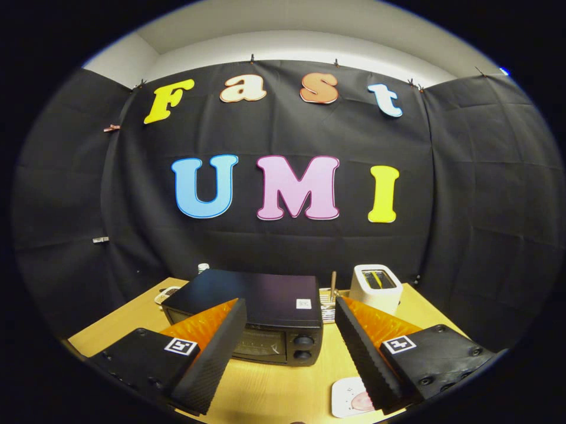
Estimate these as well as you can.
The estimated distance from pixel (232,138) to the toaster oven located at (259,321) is 33.8 in.
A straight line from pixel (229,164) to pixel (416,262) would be 45.9 in long.
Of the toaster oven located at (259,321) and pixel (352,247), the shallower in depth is the toaster oven located at (259,321).
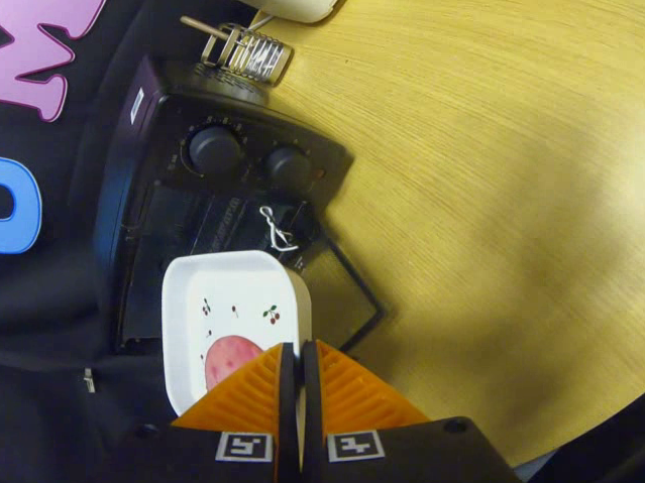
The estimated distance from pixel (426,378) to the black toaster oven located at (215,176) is 10.0 in.
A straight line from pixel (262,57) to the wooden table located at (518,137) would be 14.5 in long.
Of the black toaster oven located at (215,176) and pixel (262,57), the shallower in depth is the black toaster oven located at (215,176).
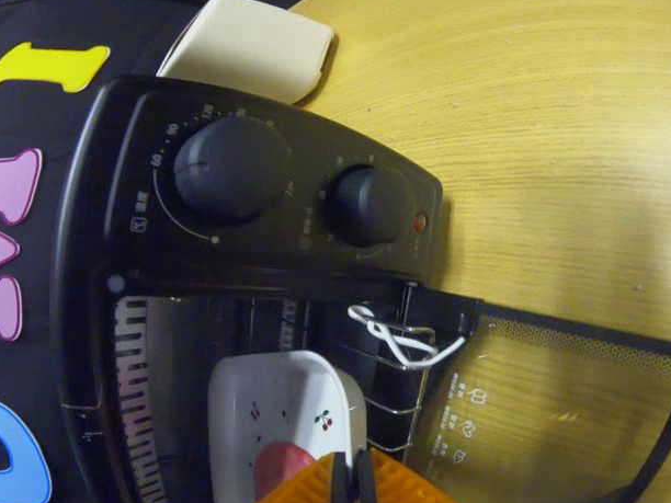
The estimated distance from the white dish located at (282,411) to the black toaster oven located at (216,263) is 4.7 in.
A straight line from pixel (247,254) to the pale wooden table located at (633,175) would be 7.4 in long.
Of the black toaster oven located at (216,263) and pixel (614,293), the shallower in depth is the black toaster oven located at (216,263).
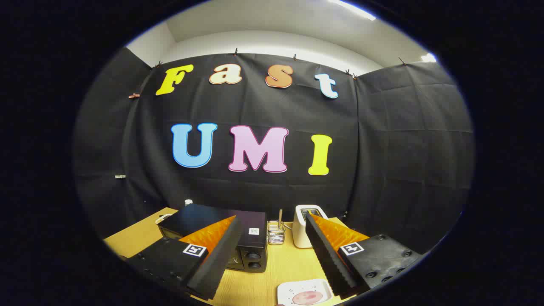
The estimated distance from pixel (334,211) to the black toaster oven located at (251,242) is 35.1 in.
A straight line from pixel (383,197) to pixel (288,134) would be 34.3 in long.
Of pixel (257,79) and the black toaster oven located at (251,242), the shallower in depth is the black toaster oven located at (251,242).
